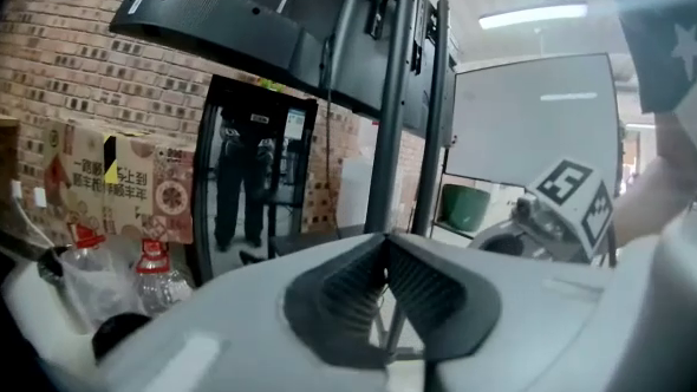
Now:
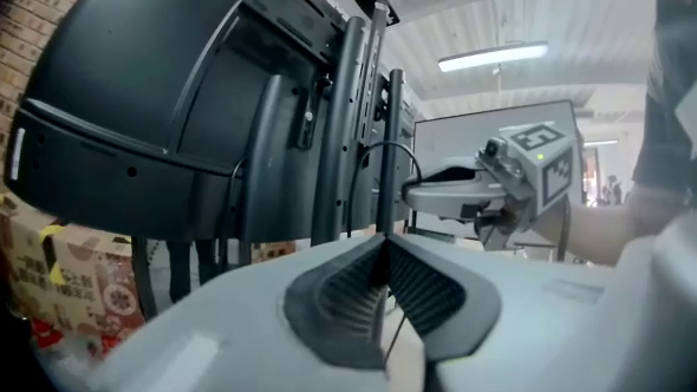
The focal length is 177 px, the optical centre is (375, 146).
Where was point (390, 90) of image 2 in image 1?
[438, 16]
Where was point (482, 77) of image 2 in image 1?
[523, 36]
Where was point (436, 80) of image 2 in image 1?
[476, 39]
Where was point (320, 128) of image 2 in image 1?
[387, 32]
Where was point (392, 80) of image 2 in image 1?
[439, 9]
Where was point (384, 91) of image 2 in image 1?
[433, 16]
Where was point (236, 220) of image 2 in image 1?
[324, 74]
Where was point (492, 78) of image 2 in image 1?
[533, 38]
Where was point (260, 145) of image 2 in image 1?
[346, 26]
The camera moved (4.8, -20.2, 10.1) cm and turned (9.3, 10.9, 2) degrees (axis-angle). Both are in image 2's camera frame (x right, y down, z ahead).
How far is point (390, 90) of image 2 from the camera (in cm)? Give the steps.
Match in image 1: (438, 16)
Lens distortion: too large to triangulate
Depth by eye ≈ 50.7 cm
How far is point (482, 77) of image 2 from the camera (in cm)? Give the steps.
Match in image 1: (523, 36)
Lens distortion: too large to triangulate
Depth by eye ≈ 219.3 cm
